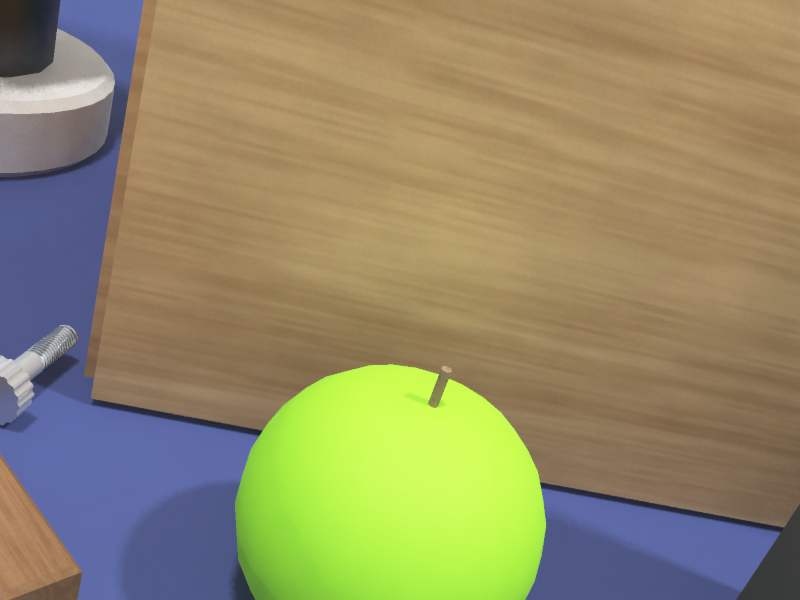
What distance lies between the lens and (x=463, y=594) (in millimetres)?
198

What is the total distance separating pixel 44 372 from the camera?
0.967ft

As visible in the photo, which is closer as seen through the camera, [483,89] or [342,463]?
[342,463]

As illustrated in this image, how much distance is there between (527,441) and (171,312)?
123mm

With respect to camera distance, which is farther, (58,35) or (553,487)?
(58,35)

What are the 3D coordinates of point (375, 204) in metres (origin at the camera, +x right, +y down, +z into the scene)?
(-0.007, -0.027, 0.260)

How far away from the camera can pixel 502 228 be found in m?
0.267

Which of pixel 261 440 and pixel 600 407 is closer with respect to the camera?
pixel 261 440

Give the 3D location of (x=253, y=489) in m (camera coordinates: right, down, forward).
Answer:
(-0.034, 0.043, 0.212)

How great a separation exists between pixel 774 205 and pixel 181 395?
18.8cm

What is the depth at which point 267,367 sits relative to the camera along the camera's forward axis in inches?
11.23

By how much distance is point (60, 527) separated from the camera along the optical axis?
0.798 feet

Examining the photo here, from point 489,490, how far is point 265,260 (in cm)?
10.1

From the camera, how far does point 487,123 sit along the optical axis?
0.251 meters

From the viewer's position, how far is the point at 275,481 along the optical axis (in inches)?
8.12

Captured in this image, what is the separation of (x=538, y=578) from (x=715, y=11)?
169 millimetres

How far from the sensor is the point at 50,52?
424 mm
